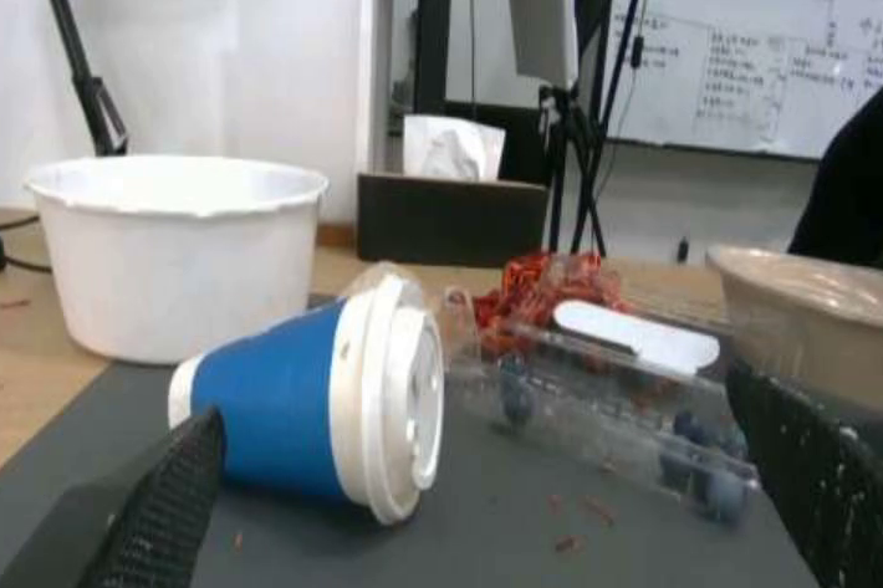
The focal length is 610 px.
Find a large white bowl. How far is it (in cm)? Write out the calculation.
Position in the image: (178, 245)
Edge pixels: (50, 259), (312, 259)
Apparent span = 312 - 50 = 262 px
Physical span ≈ 18.2 cm
Distance from the camera = focal length × physical span / apparent span = 610 × 18.2 / 262 = 42.4 cm
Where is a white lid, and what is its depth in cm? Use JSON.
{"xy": [394, 408], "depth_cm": 25.2}
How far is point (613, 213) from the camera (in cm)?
282.9
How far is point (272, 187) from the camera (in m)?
0.56
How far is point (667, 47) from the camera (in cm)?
244.4
